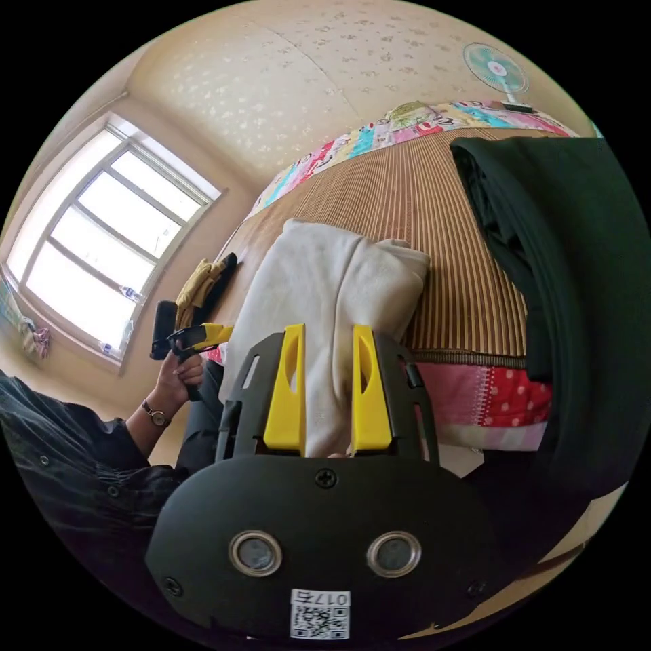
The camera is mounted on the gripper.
> Am I right that the point at [403, 420] is closer to the camera than the point at [258, 205], or not?
yep
> What depth does the camera see the point at [249, 424] at?
Somewhere near 6.4 cm.
> What's the distance to the point at [424, 216] from the camera position?
Its depth is about 24.5 cm.
> Report the depth value at the point at [306, 175].
About 75.8 cm from the camera.
> i need the depth for the point at [291, 404]
I'd estimate 7.2 cm.
